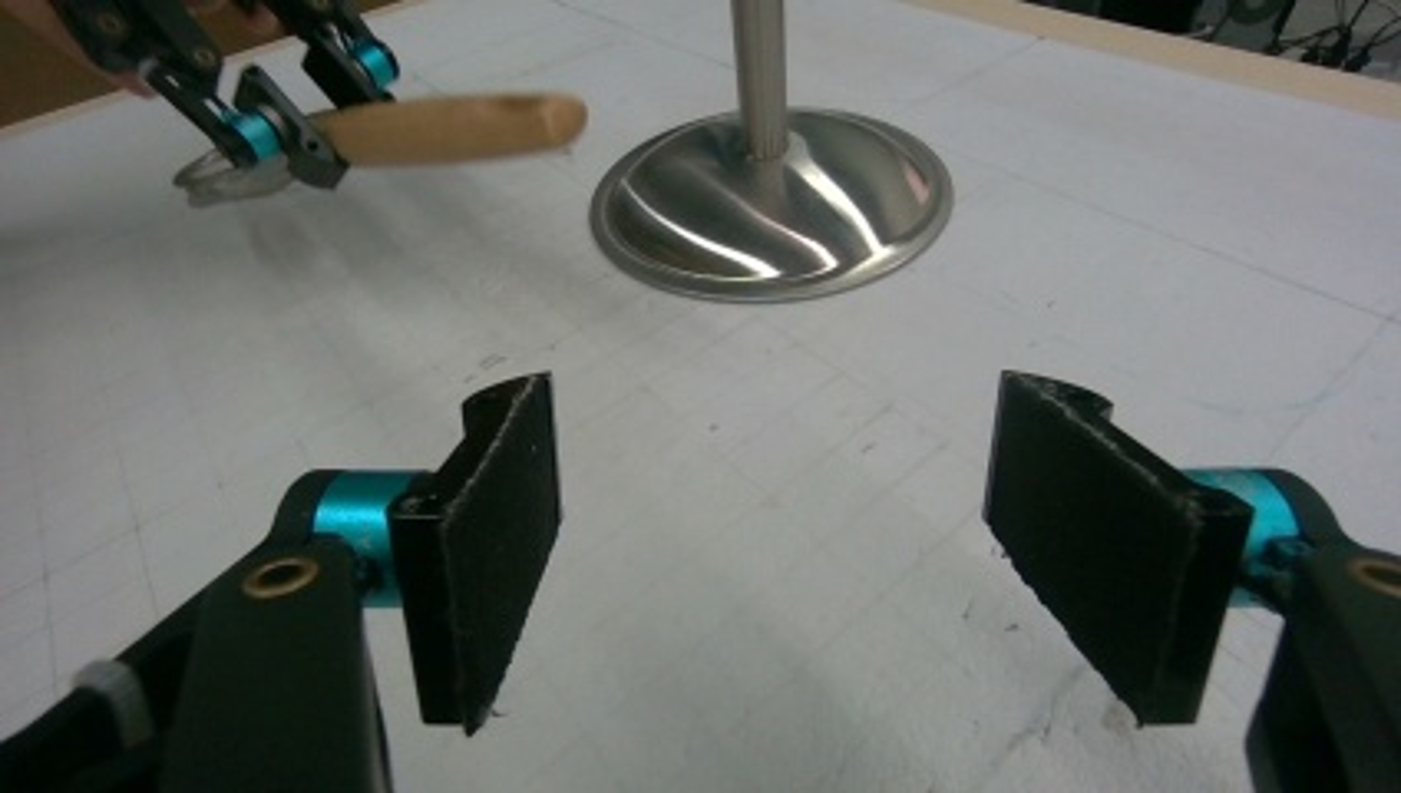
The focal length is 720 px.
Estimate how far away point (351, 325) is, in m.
0.269
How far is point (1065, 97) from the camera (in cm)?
33.4
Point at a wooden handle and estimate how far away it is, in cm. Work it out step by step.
Pixel: (454, 127)
Edge pixels: (449, 97), (454, 159)
Size in pixels = sqrt((454 - 449)^2 + (159 - 97)^2) = 62 px
Actual size ≈ 1.9 cm
Depth = focal length * actual size / size in pixels = 720 * 1.9 / 62 = 22.1 cm
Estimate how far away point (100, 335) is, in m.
0.283
